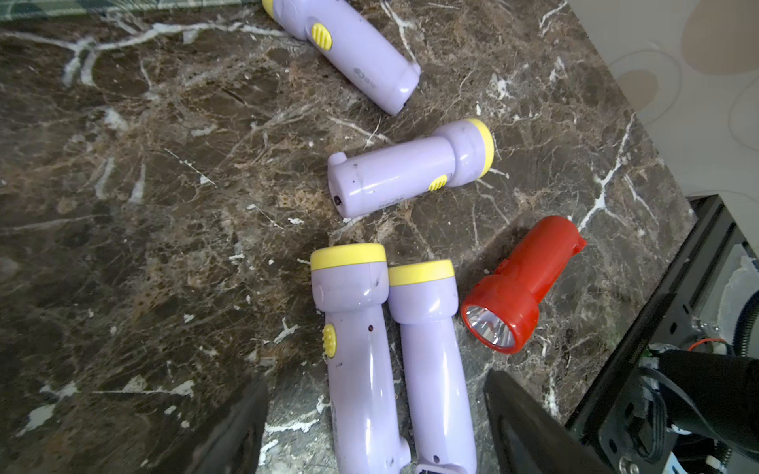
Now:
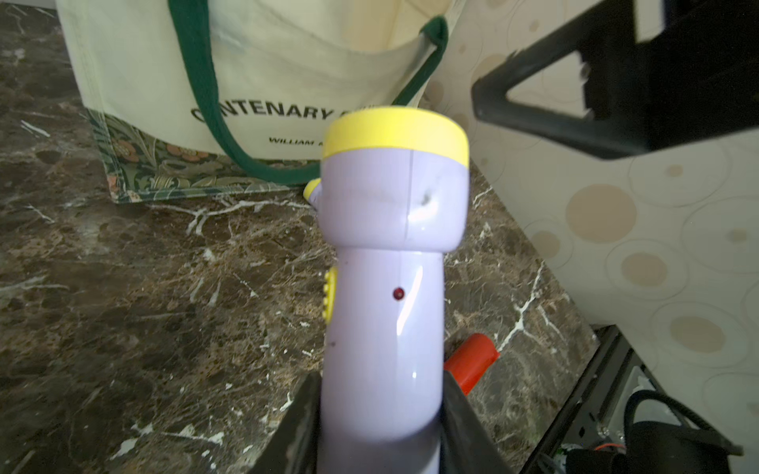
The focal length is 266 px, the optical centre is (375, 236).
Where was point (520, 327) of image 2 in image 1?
[600, 205]
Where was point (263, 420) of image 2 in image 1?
[251, 357]
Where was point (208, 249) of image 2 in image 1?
[111, 110]
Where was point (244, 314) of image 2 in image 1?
[194, 212]
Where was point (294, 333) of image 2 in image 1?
[281, 235]
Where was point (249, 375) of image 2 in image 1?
[219, 300]
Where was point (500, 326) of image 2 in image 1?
[576, 205]
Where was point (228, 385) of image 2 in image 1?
[188, 317]
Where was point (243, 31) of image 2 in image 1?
out of view
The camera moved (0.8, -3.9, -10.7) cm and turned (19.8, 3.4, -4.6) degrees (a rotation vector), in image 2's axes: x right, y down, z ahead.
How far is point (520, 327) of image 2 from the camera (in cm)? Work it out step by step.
In image 1: (600, 205)
Lens distortion: small
Corrected for the turn = (600, 205) rotated by (-19.8, -3.4, 4.6) degrees = (579, 315)
Shift in x = 579 - 520 = 59 px
Pixels from centre = 579 - 375 = 204 px
Depth = (focal length * move right - pixels from centre * move ahead) / shift = (266 * 0.8 - 204 * (-10.7)) / 59 = (212.8 - (-2182.8)) / 59 = 2395.6 / 59 = 40.6 cm
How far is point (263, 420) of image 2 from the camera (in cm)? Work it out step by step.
In image 1: (251, 357)
Lens distortion: small, but non-square pixels can throw off triangulation
Depth by eye ~ 22.8 cm
